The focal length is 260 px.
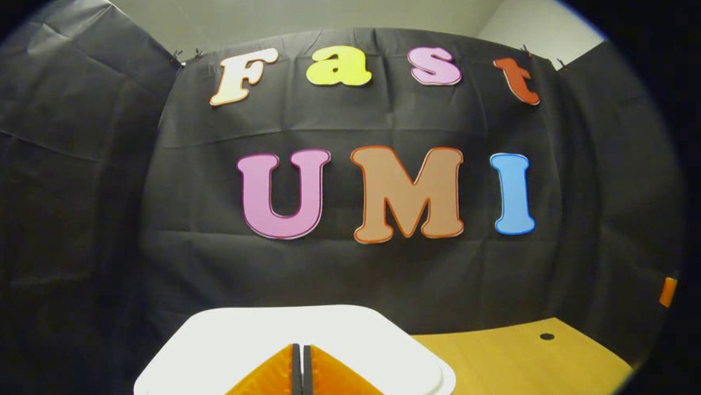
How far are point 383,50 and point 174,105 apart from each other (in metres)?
0.868

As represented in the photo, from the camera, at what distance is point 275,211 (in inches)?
28.58

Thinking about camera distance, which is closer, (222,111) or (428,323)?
(428,323)

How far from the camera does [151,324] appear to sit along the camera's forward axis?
0.626m

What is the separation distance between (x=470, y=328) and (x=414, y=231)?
409mm

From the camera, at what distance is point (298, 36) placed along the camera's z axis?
2.840ft

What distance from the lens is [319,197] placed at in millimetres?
705

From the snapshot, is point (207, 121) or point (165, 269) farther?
point (207, 121)

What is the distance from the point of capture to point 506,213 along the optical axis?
0.684 meters

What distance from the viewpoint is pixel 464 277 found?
0.665 meters

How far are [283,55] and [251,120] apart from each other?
14.32 inches

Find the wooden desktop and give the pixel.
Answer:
[528, 377]

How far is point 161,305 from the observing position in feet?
2.172

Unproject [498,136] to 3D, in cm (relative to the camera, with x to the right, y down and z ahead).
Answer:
(49.0, -23.6, 71.1)

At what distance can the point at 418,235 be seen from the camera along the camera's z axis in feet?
2.250

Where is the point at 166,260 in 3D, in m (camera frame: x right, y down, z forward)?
(-0.646, 0.241, 0.694)

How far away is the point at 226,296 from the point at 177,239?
286mm
